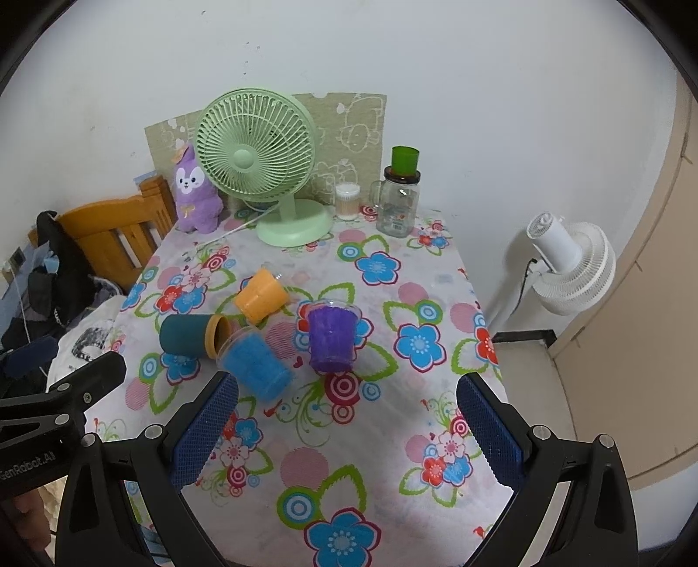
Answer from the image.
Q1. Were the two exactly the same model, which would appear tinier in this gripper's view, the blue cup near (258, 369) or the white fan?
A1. The white fan

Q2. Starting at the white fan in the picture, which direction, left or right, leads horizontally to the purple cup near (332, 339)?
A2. Left

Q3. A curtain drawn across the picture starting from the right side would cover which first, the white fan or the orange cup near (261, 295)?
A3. The white fan

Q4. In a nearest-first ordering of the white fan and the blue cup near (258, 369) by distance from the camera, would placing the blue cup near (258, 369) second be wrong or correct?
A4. Wrong

